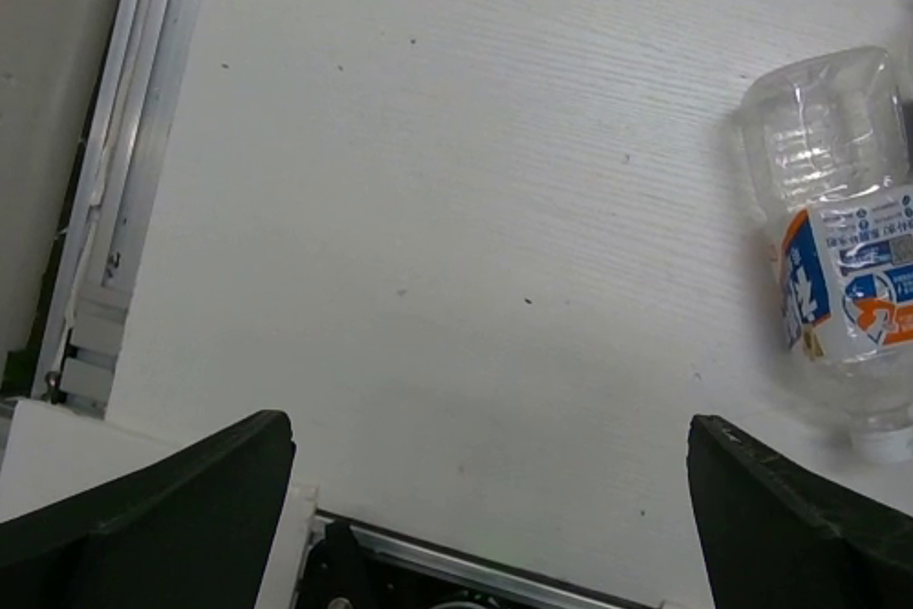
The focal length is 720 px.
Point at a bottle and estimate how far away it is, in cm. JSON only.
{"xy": [820, 117], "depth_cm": 32.8}
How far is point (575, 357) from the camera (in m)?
0.400
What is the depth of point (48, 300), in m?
0.451
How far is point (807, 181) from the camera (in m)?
0.332
